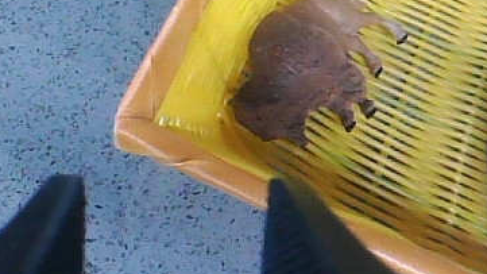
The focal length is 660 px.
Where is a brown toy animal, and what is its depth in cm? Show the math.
Location: (305, 70)
Endpoints: (249, 43), (365, 92)
Span in the image = sqrt((365 - 249)^2 + (92 - 43)^2) = 126 px
Real span: about 5.5 cm
Depth = focal length * real span / span in the image = 660 * 5.5 / 126 = 28.8 cm
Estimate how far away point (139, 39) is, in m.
0.338
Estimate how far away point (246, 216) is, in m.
0.303
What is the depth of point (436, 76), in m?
0.329
